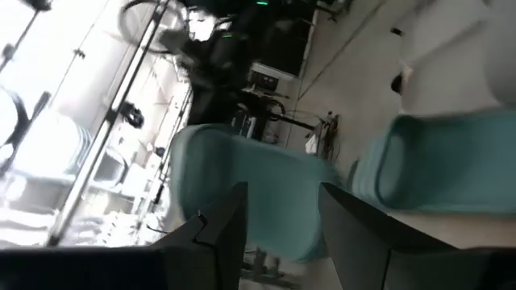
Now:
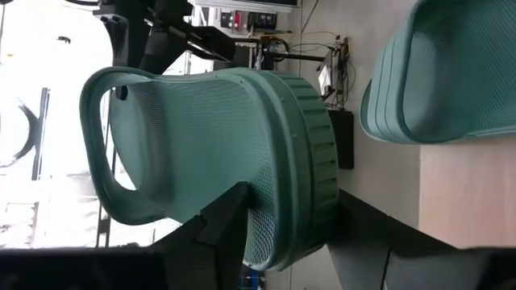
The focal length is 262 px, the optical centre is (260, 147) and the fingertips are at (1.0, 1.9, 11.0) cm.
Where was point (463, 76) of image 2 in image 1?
[421, 169]
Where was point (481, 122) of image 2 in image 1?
[431, 200]
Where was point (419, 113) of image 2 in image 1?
[390, 189]
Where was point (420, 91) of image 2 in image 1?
[391, 174]
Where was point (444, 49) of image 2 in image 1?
[411, 149]
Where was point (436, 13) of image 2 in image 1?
[407, 125]
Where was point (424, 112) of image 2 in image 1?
[393, 188]
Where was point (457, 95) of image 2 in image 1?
[416, 180]
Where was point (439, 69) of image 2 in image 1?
[405, 162]
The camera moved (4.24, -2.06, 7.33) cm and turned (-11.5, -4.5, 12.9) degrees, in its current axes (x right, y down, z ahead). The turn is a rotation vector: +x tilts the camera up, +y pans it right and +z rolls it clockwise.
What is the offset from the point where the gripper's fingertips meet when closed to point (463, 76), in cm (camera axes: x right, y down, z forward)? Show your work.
Same point in image 1: (421, 169)
Lens distortion: small, but the shift is too small to rely on once the turn is undone
Depth by eye ≈ 18.0 cm
Right of the camera ≈ 14.2 cm
Down from the camera ≈ -4.9 cm
From the fingertips = (right, down, depth) - fingertips = (14.2, -4.9, 18.0) - (1.0, 1.9, 11.0) = (13.2, -6.8, 7.0) cm
Between the fingers? no
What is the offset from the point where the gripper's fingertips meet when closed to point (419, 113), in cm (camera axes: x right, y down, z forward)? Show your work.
Same point in image 1: (390, 189)
Lens distortion: small, but the shift is too small to rely on once the turn is undone
Depth by eye ≈ 21.6 cm
Right of the camera ≈ 13.3 cm
Down from the camera ≈ -2.8 cm
From the fingertips = (right, down, depth) - fingertips = (13.3, -2.8, 21.6) - (1.0, 1.9, 11.0) = (12.3, -4.7, 10.6) cm
Between the fingers? no
